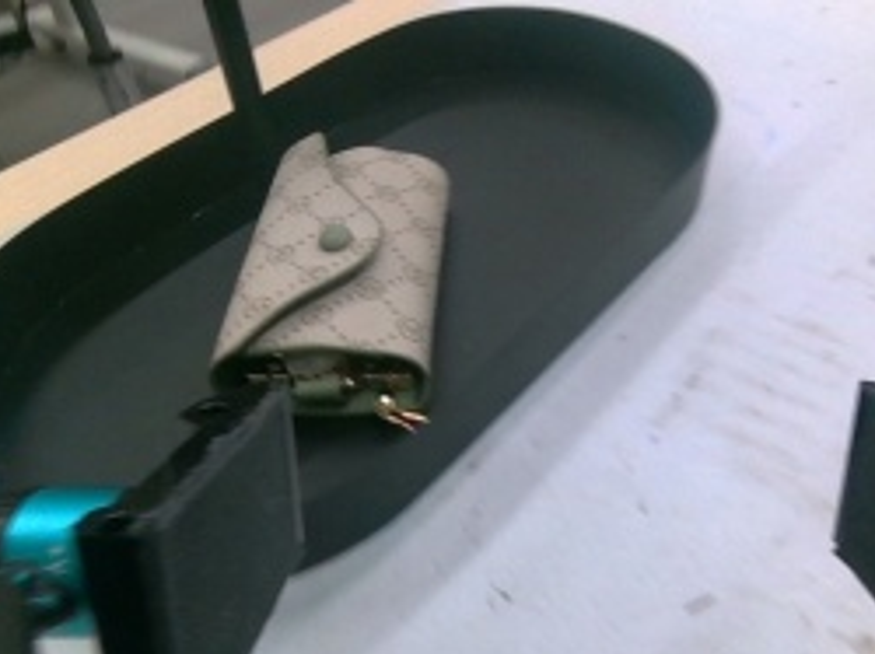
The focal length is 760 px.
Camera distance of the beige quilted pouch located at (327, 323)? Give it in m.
0.216
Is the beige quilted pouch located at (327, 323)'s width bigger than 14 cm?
no
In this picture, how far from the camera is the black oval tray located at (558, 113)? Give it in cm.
32.9
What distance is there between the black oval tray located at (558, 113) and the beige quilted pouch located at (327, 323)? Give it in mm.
172
